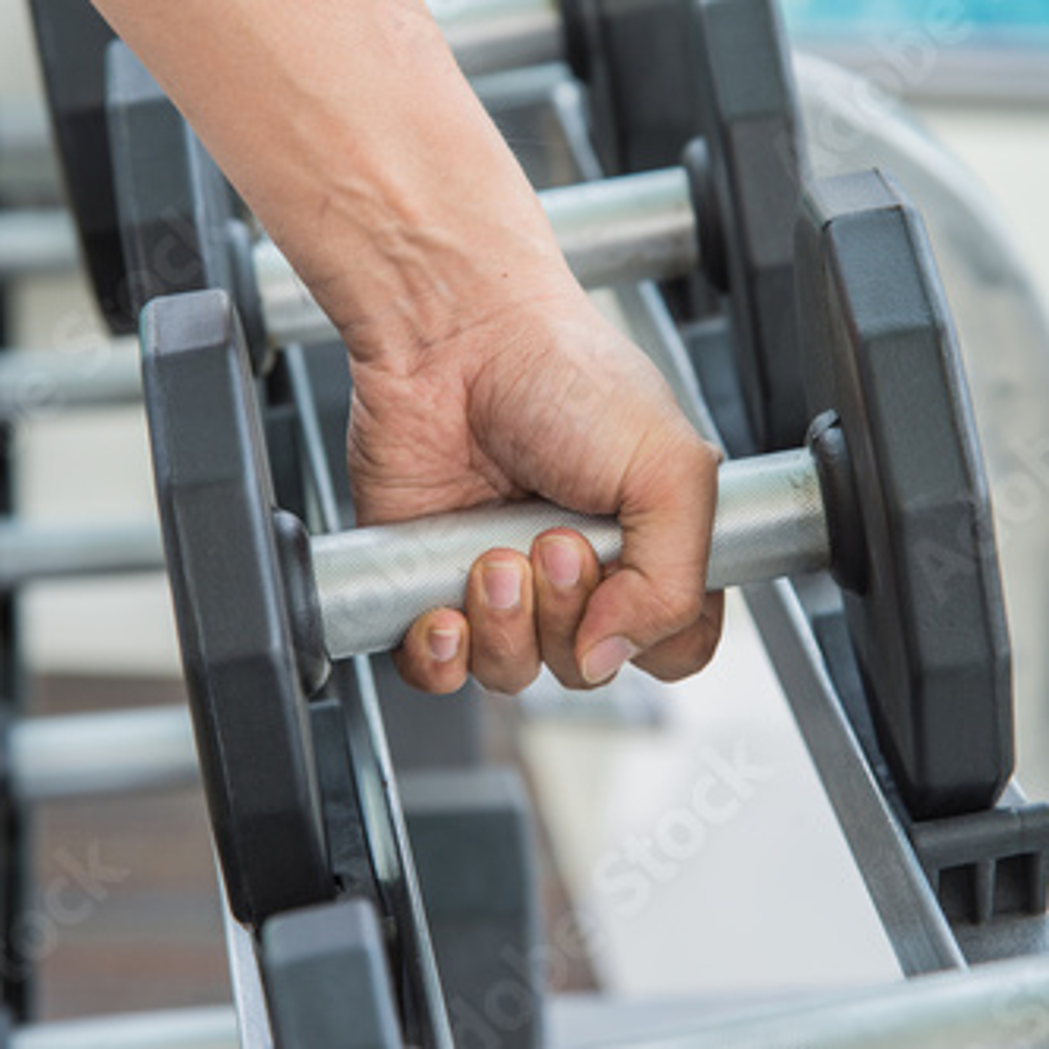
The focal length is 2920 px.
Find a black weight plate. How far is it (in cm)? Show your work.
Pixel: (905, 496)
Opposite edges: (855, 181), (962, 811)
Size in pixels = √((962 − 855)² + (811 − 181)²) = 639 px
Physical size ≈ 16.8 cm
Depth = focal length × physical size ÷ size in pixels = 2920 × 16.8 ÷ 639 = 76.8 cm
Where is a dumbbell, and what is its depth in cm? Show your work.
Pixel: (767, 527)
Opposite edges: (174, 603), (981, 483)
Size in pixels = √((981 − 174)² + (603 − 483)²) = 816 px
Physical size ≈ 21.3 cm
Depth = focal length × physical size ÷ size in pixels = 2920 × 21.3 ÷ 816 = 76.2 cm
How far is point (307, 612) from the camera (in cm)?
78.0
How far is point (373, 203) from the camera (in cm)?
85.1
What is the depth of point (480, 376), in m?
0.88
